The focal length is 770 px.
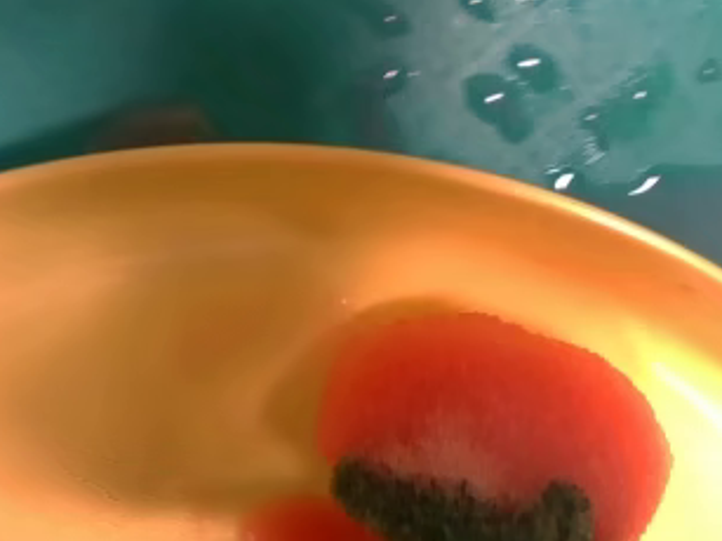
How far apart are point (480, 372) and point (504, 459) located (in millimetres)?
10

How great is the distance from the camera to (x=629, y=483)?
0.272 ft

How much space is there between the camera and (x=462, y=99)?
96 millimetres

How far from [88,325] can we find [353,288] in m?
0.030

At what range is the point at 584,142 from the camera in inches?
3.83

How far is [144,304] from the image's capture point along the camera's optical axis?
0.304 ft

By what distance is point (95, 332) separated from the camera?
0.094 metres

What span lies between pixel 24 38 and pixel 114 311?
32mm

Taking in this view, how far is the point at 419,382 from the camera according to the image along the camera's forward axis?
0.276ft

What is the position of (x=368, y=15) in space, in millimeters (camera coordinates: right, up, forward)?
(1, 31, 93)

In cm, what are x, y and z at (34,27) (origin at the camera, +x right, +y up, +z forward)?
(-3.6, 2.7, 9.3)

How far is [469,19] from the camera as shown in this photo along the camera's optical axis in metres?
0.093

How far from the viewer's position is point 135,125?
0.095 meters

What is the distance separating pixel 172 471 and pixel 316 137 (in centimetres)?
4.5

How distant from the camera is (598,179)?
0.098m

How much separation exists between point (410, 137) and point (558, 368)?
0.034 m

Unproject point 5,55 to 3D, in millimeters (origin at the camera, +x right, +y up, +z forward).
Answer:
(-39, 24, 93)

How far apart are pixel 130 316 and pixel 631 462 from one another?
2.35 inches
